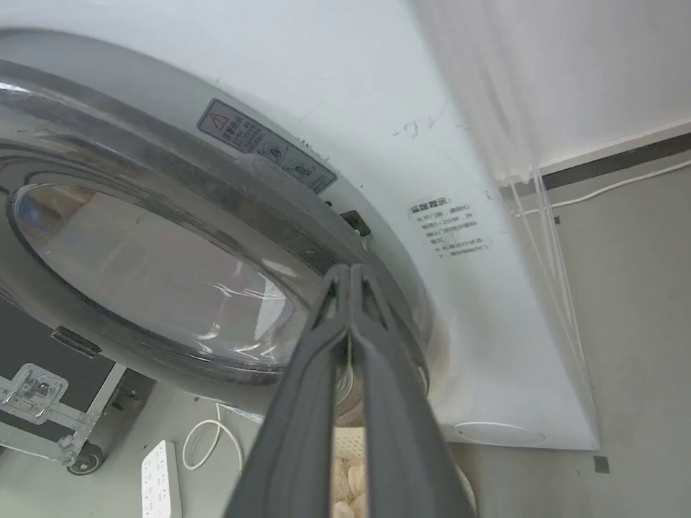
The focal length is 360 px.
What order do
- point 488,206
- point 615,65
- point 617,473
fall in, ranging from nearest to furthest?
point 488,206
point 617,473
point 615,65

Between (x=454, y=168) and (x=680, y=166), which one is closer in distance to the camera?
(x=454, y=168)

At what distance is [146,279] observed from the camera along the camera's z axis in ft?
1.298

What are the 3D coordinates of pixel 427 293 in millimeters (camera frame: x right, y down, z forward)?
(53, 22, 231)

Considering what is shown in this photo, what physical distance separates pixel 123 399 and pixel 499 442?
1147 millimetres

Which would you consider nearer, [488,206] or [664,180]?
[488,206]

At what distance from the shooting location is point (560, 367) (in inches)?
11.13

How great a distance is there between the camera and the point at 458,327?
0.263 meters

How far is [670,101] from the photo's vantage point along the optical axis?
0.574 m

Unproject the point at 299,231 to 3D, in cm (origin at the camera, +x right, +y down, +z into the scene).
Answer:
(-2.1, -1.2, 15.4)

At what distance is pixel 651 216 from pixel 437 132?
2.289 ft

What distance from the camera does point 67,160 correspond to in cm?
14.4

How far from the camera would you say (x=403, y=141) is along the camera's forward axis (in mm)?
156

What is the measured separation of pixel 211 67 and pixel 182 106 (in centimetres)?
2.0

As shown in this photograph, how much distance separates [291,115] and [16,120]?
108 mm

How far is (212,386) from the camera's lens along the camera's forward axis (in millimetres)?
464

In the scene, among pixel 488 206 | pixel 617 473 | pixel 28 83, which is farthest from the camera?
pixel 617 473

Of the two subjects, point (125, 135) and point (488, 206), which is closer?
point (125, 135)

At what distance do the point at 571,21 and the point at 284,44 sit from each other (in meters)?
0.605

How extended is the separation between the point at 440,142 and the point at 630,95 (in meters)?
0.658

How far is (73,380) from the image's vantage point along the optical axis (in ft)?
3.176

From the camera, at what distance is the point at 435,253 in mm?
203

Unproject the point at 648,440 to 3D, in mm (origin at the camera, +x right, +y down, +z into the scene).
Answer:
(396, 238, 448)
